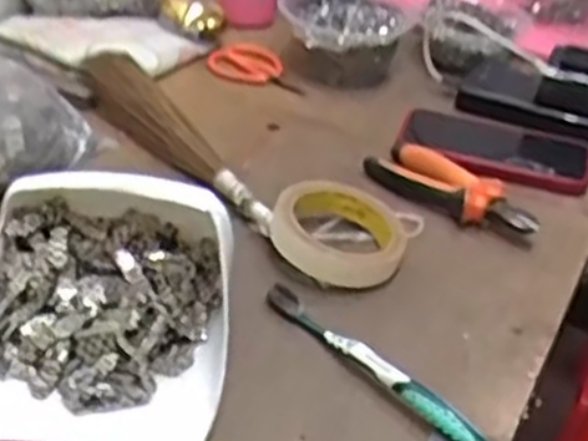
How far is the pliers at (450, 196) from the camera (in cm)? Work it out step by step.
Edges: (370, 155), (535, 233)
True size across the line of sight ≈ 14.8 cm
Size in pixels = sqrt((535 - 370)^2 + (233 - 155)^2) = 183 px
Focal length ≈ 920 px
Depth = focal length * true size / size in pixels = 920 * 14.8 / 183 = 74.4 cm
